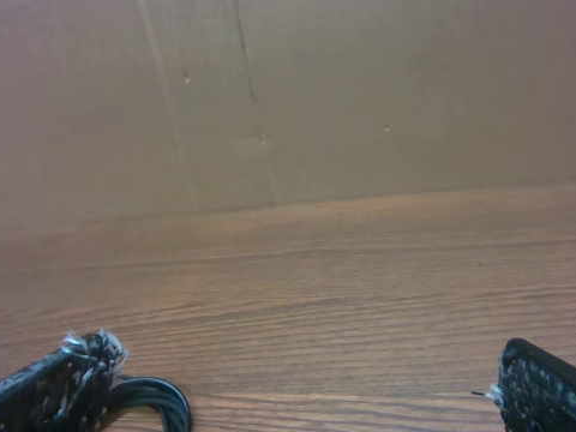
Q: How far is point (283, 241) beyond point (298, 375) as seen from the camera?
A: ~8.5 inches
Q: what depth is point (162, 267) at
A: ~21.2 inches
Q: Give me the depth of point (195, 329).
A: ~16.0 inches
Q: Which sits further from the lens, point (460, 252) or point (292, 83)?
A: point (292, 83)
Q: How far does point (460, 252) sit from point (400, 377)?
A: ~7.7 inches
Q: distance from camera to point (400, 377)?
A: ~12.0 inches
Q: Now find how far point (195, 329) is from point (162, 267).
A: ~6.2 inches
